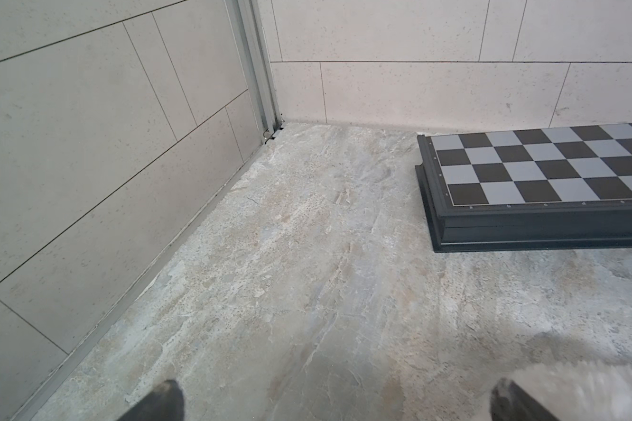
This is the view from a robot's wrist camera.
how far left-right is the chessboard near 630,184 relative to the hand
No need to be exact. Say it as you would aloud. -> right by two hundred forty-two millimetres
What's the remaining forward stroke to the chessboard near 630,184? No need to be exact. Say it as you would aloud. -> one hundred seventy-four millimetres
